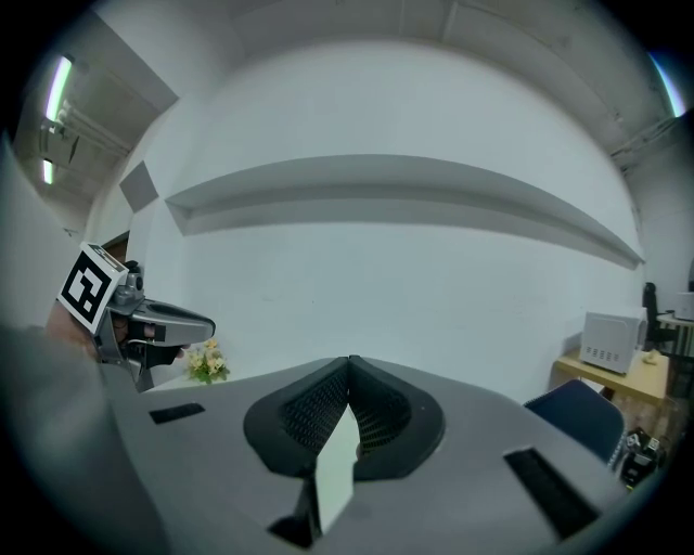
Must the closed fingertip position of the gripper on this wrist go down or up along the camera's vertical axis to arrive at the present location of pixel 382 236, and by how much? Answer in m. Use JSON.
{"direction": "up", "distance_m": 0.190}

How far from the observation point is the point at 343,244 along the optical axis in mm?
545

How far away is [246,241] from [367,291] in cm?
50.1

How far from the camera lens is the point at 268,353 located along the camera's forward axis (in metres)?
0.548

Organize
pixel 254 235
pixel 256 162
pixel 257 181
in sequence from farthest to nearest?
pixel 254 235
pixel 257 181
pixel 256 162

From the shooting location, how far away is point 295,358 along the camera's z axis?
0.539m

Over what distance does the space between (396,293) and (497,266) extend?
16.49 inches

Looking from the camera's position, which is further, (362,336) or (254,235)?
(254,235)

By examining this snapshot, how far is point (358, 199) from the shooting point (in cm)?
54.8

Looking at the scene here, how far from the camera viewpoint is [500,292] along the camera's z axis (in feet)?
1.603

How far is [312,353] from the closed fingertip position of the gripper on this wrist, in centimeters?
49.4

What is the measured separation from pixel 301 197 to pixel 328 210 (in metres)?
0.119

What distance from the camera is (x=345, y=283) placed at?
0.538 meters

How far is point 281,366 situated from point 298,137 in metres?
0.797

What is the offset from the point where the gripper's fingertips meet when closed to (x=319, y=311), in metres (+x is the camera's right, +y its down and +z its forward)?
(-0.091, 0.062, 0.434)

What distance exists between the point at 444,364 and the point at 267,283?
70.3 cm

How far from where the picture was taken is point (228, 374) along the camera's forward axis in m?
0.467

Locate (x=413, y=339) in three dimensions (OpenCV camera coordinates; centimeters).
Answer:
(21.9, 21.0, 51.0)

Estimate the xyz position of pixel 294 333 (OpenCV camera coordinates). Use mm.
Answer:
(-190, 197, 544)

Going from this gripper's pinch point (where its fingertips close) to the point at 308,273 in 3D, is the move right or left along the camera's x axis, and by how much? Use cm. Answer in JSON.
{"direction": "left", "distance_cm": 13.0}

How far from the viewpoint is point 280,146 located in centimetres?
41.9

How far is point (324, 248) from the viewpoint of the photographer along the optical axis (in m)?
0.550

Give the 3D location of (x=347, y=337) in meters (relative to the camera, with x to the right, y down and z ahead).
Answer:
(-0.003, 0.202, 0.529)

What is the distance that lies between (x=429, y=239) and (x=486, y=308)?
0.335 metres

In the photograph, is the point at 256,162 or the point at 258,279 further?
the point at 258,279

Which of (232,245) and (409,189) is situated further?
(232,245)

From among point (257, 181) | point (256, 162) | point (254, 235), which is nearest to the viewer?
point (256, 162)
